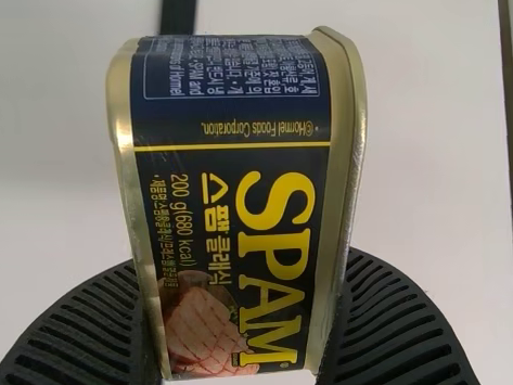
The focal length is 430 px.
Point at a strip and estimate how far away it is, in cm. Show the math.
Position in the image: (179, 15)
Opposite edges: (159, 15), (195, 15)
Apparent size = 195 − 159 = 36 px
Actual size ≈ 2.4 cm
Depth = focal length × actual size / apparent size = 430 × 2.4 / 36 = 28.7 cm
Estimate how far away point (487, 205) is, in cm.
37.0
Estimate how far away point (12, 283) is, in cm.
22.8
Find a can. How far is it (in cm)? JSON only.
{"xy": [236, 203], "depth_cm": 8.3}
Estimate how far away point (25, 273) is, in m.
0.231
